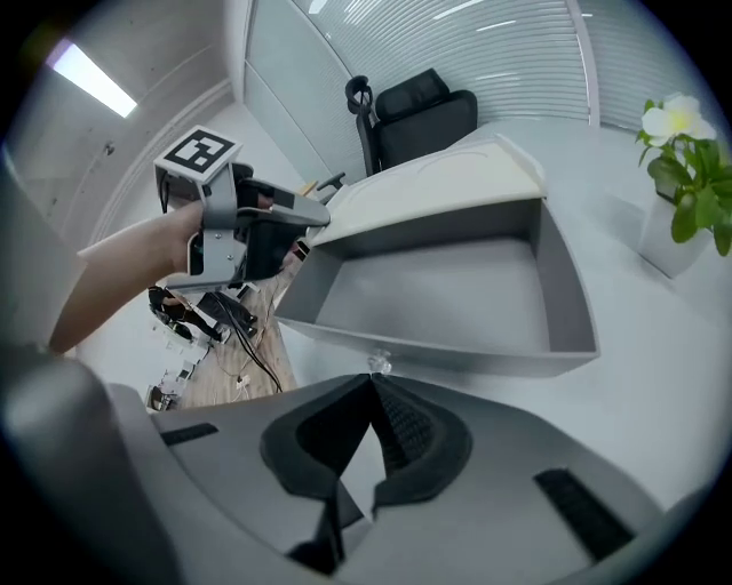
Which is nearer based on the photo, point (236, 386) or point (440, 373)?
point (440, 373)

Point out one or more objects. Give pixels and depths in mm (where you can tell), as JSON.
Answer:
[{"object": "drawer", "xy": [434, 291], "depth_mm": 159}, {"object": "small clear knob", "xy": [376, 363]}]

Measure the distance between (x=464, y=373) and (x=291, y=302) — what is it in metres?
0.197

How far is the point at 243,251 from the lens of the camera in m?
0.137

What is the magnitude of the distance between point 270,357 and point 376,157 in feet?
6.055

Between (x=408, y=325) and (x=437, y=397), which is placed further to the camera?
(x=408, y=325)

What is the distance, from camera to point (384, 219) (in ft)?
0.493

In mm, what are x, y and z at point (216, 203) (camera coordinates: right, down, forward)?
(-119, -68, 102)

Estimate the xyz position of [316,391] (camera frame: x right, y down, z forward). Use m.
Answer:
(-0.026, 0.050, 0.077)

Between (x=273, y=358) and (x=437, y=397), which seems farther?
(x=273, y=358)

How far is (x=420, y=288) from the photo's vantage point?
0.169 meters

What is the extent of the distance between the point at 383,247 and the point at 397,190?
0.070m

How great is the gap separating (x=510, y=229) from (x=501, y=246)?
0.019m

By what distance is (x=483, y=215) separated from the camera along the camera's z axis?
0.129 m

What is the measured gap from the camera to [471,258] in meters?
0.153

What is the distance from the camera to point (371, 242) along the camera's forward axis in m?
0.211

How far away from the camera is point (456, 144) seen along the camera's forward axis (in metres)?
0.394

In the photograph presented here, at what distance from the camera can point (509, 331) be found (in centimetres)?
10.7
